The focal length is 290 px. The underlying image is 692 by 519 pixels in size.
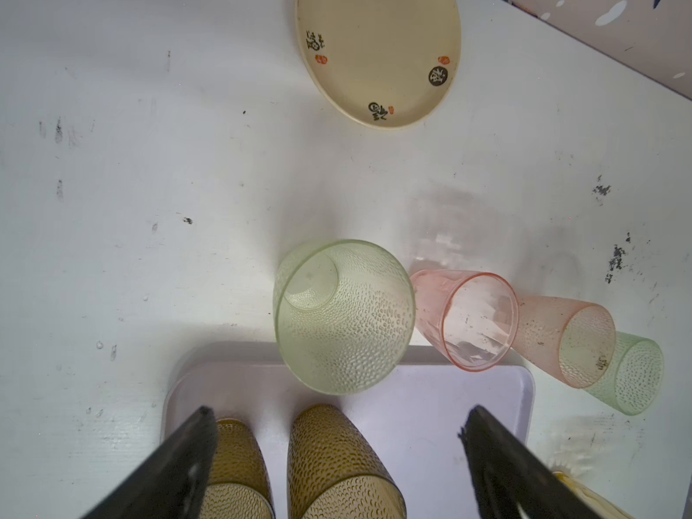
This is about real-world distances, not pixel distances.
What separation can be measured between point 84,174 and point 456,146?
31.7 centimetres

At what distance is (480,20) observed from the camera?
0.29m

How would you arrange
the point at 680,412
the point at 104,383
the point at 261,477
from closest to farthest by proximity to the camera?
the point at 261,477, the point at 104,383, the point at 680,412

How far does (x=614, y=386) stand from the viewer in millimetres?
289

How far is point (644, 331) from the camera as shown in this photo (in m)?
0.42

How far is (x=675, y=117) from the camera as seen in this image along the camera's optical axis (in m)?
0.40

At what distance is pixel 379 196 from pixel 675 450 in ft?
2.03

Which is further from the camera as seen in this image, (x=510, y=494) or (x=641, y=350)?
(x=641, y=350)

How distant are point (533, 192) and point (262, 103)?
30.0 centimetres

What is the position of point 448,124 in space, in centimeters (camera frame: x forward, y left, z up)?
(29.2, -10.1, 12.6)

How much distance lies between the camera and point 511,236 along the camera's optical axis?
1.090 feet

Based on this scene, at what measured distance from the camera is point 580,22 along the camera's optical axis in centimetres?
33.0

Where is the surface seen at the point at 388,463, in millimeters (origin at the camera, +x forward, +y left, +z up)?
(310, -43, -197)

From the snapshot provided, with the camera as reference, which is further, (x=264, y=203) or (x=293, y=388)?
(x=293, y=388)

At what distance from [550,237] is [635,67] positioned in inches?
9.68

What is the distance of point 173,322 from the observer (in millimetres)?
233

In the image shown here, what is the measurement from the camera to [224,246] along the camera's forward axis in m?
0.24

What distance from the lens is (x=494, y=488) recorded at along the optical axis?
3.24 inches

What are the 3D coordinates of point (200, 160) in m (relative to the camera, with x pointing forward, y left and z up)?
(0.227, 0.115, 0.073)

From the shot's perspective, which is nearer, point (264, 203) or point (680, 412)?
point (264, 203)

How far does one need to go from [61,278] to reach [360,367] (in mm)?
221

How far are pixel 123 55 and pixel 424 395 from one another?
38.1 centimetres

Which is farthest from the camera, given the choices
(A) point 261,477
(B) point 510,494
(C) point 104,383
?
(C) point 104,383
